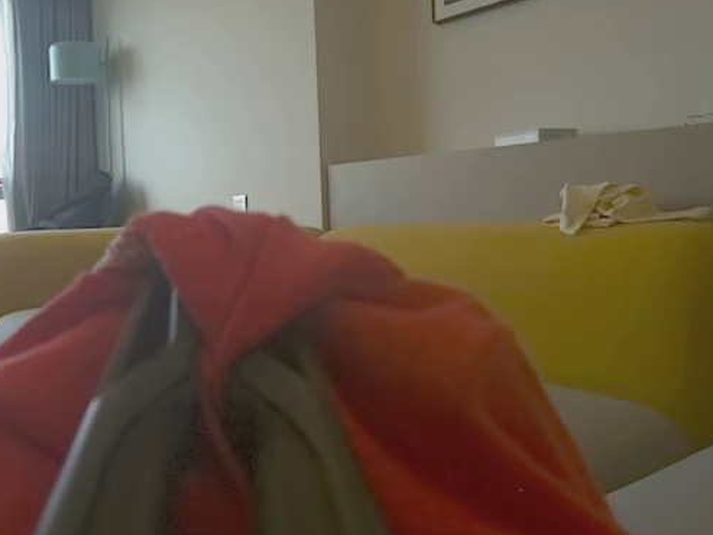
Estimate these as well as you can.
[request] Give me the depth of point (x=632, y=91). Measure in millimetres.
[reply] 1980 mm
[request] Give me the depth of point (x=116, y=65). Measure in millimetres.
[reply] 3546 mm
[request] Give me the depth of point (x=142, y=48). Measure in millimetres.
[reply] 3348 mm
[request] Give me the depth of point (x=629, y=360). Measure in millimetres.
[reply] 1417 mm
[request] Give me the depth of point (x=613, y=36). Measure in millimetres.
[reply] 2001 mm
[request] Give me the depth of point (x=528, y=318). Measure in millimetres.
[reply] 1564 mm
